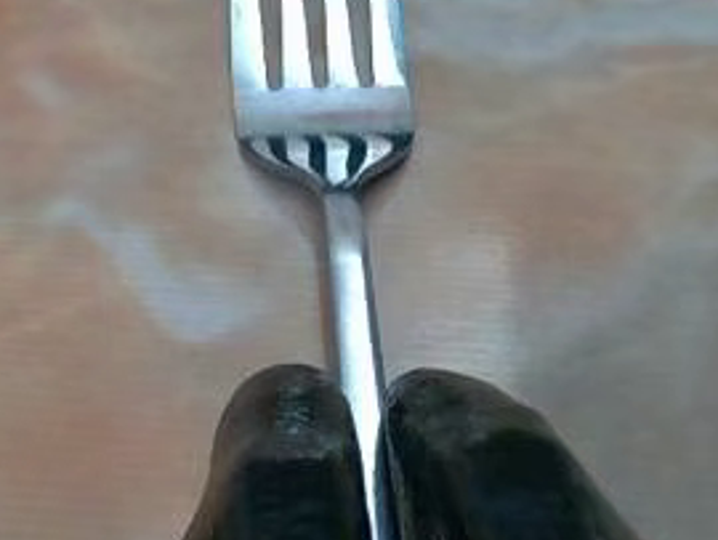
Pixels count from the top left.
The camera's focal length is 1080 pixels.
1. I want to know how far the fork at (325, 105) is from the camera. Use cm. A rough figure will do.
14 cm
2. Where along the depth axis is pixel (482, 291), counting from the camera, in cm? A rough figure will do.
13 cm
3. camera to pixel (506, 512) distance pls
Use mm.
73 mm
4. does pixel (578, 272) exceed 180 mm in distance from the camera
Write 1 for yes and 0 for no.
0
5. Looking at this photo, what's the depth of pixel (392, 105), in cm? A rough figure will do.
15 cm
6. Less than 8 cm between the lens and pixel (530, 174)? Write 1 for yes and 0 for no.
0
